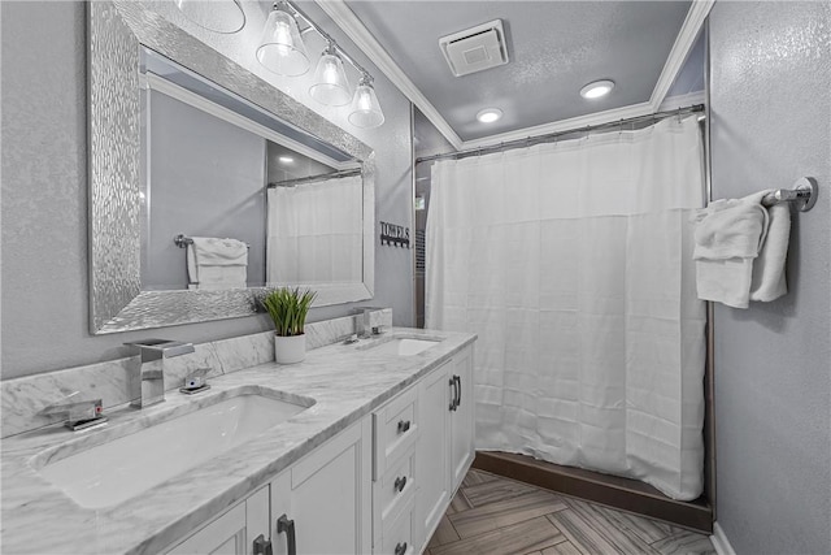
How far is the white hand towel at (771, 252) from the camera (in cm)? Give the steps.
Edges: (774, 205), (769, 302)
Physical span ≈ 28.4 cm
Apparent span = √((774 - 769)² + (302 - 205)²) = 97 px
Focal length ≈ 340 px
Distance = focal length · physical span / apparent span = 340 · 28.4 / 97 = 99.5 cm
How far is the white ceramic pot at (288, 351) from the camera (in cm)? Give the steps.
Edges: (274, 349), (306, 349)
Physical span ≈ 10.9 cm
Apparent span = 306 - 274 = 32 px
Distance = focal length · physical span / apparent span = 340 · 10.9 / 32 = 115.8 cm
